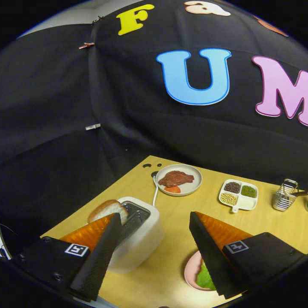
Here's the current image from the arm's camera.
How do the pale wood-coloured bench at 263,222 and the orange slice at 172,189 compare, which is closer to the camera?
[A] the orange slice
[B] the pale wood-coloured bench
=> B
Does the white four-part dish at 238,195 lie farther from the camera than the white toaster at 140,239?
[A] Yes
[B] No
=> A
please estimate depth for the spot at 120,187
[A] 1.255 m
[B] 0.612 m
=> B
Tell me if the spot at 130,129 is beyond 0.5 m from the camera.
[A] Yes
[B] No
=> A
I want to know how far the spot at 164,227 is from the camera.
[A] 0.387 m
[B] 0.555 m
=> A
What's the range from the camera to the spot at 94,237?
[A] 0.056 m
[B] 0.037 m
[C] 0.024 m
[D] 0.085 m
=> D
Does the spot at 99,232 fall at a range of less than 0.2 m from the camera?
[A] Yes
[B] No
=> A
What's the distance to the spot at 166,260 from the camera position?
[A] 0.135 m
[B] 0.272 m
[C] 1.107 m
[D] 0.549 m
=> B
